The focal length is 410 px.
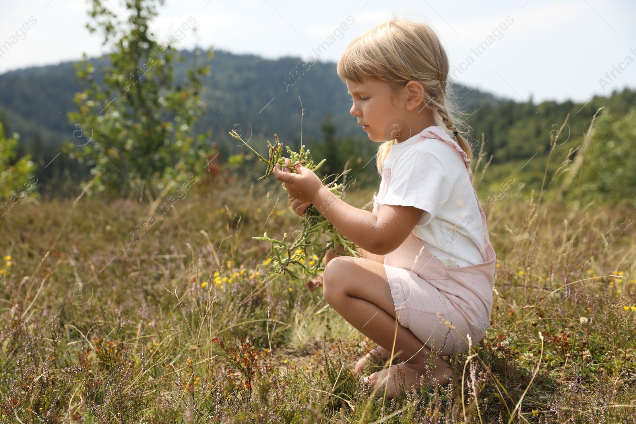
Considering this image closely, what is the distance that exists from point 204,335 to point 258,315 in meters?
0.48

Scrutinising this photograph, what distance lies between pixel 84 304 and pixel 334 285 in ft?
6.48

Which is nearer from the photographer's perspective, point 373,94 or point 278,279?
point 373,94

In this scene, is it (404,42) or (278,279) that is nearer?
(404,42)

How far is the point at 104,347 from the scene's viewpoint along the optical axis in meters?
2.00

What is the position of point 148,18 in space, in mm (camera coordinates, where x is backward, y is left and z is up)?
(-7387, 3039, 3470)

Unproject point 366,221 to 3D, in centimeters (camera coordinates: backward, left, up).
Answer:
(-165, -20, -4)

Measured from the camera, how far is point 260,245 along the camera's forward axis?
350 cm

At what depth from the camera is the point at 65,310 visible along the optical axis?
2.68 meters

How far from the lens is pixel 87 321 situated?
2.53 metres

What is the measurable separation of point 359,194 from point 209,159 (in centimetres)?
299

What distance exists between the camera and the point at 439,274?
1.76m

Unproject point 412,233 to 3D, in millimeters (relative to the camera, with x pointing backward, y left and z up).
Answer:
(-1812, -413, -93)

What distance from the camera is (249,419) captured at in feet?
4.86

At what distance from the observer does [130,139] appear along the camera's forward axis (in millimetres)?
7742

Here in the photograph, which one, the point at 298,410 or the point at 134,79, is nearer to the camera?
the point at 298,410

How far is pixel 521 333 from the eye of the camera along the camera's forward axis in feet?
7.42

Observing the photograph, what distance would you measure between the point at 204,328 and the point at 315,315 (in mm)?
756

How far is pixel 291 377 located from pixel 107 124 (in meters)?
7.20

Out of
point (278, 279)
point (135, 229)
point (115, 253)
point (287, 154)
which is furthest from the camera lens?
point (135, 229)

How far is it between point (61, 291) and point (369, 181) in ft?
19.6

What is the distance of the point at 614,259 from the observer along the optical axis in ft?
12.1

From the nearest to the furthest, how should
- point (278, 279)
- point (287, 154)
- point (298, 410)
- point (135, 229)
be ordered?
1. point (298, 410)
2. point (287, 154)
3. point (278, 279)
4. point (135, 229)
